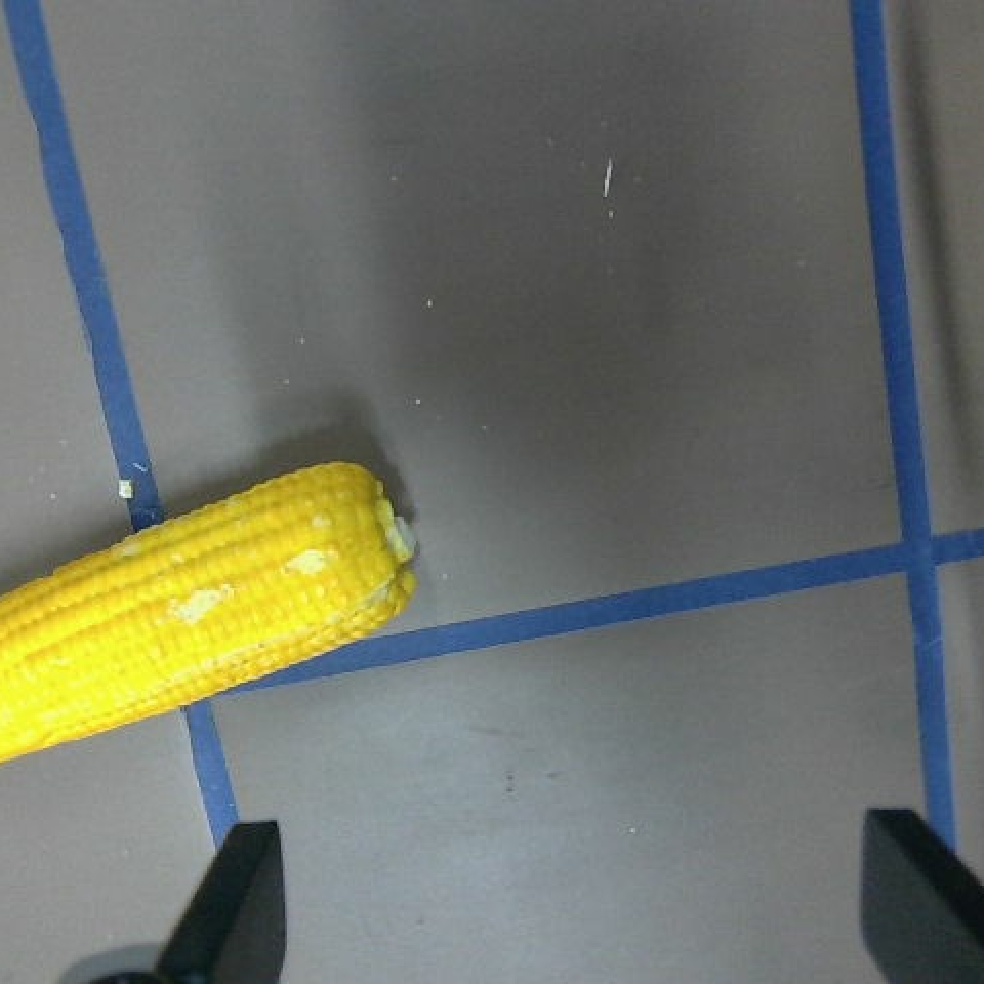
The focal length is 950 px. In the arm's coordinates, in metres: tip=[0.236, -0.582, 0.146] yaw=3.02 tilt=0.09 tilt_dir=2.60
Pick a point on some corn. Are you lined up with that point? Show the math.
Corn: pixel (242, 589)
Going straight down, the gripper lands at: (494, 605)
Gap right in the image ≈ -0.070 m
Gap up in the image ≈ 0.021 m
Image right, in the arm's axes = (cos(yaw), sin(yaw)) = (cos(3.02), sin(3.02)) = (-0.993, 0.121)
Image up, in the arm's axes = (-sin(yaw), cos(yaw)) = (-0.121, -0.993)
Move = gap right × image right + gap up × image up = -0.070 × (-0.993, 0.121) + 0.021 × (-0.121, -0.993) = (0.067, -0.029) m
Target = tip + move = (0.236, -0.582) + (0.067, -0.029) = (0.303, -0.611) m
Distance to move = √(0.067² + (-0.029)²) = 0.073 m
Lined up (within 0.02 m)? 0.073 ≥ 0.02, so no
